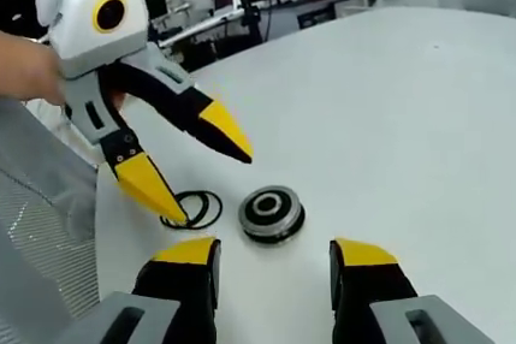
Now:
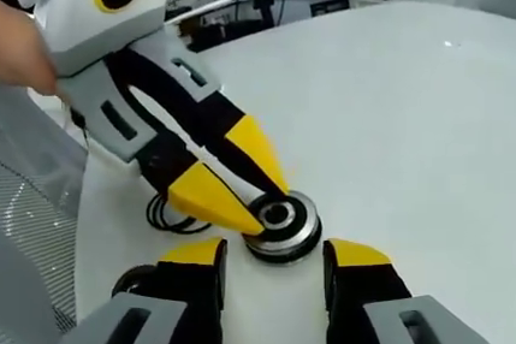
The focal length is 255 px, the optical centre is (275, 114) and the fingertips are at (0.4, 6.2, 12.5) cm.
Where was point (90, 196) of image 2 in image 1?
[104, 210]
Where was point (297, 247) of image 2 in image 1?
[285, 229]
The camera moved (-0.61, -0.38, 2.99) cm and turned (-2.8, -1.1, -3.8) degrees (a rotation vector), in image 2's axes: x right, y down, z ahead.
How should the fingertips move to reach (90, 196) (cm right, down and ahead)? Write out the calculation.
Same point in image 1: (104, 210)
Lens distortion: too large to triangulate
Depth ≈ 18.8 cm
Right of the camera ≈ -17.6 cm
Down from the camera ≈ 7.9 cm
Offset = (right, down, depth) − fingertips = (-17.6, 7.9, 18.8) − (0.4, 6.2, 12.5) = (-18.0, 1.7, 6.3) cm
Between the fingers? no
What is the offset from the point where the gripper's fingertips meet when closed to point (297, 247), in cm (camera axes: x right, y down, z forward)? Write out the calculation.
Same point in image 1: (285, 229)
Lens distortion: too large to triangulate
Depth ≈ 11.2 cm
Right of the camera ≈ 1.1 cm
Down from the camera ≈ 6.5 cm
Offset = (right, down, depth) − fingertips = (1.1, 6.5, 11.2) − (0.4, 6.2, 12.5) = (0.7, 0.3, -1.3) cm
Between the fingers? yes
